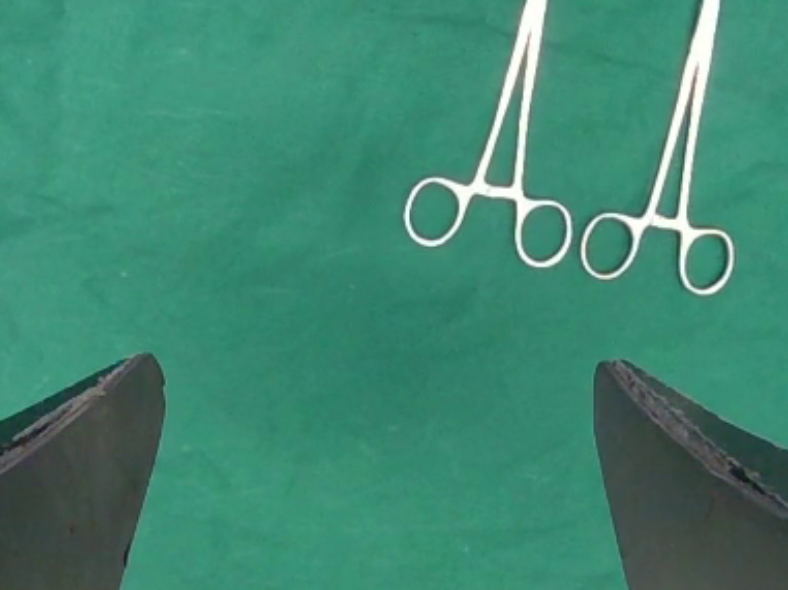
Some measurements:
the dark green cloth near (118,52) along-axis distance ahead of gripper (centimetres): 19
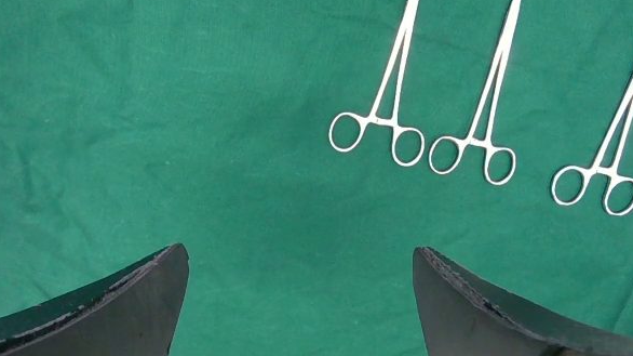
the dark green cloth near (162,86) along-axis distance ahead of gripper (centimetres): 16
